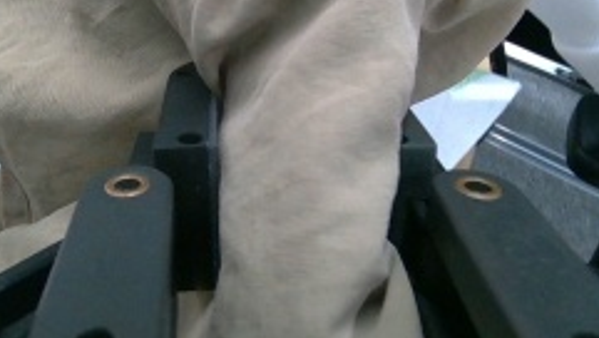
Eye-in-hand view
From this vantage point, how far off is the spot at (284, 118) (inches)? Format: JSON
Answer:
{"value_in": 3.1}
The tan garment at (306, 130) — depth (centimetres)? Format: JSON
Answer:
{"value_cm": 7.7}
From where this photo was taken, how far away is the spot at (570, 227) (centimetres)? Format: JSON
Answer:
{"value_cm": 144.1}
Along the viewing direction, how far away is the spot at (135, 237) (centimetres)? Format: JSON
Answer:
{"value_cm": 6.4}
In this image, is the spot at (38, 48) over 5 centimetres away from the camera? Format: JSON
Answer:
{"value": true}
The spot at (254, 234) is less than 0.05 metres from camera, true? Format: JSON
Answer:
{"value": false}
